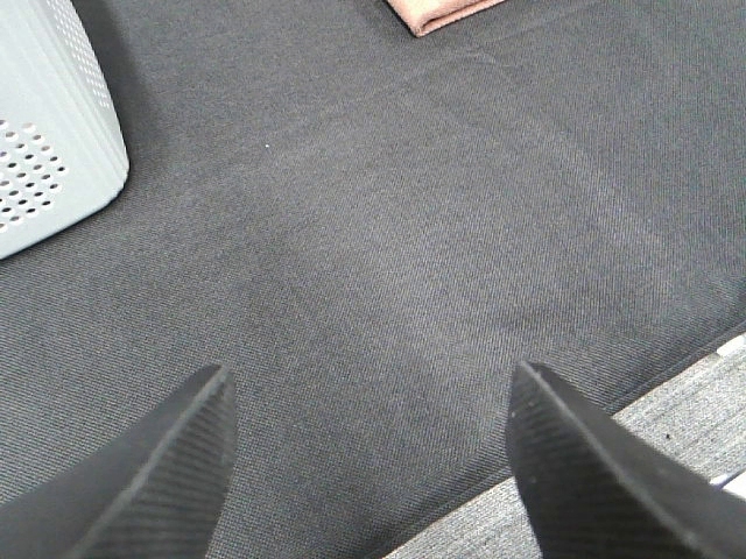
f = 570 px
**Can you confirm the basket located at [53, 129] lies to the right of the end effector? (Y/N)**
N

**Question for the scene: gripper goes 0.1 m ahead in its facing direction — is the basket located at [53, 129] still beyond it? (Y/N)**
Y

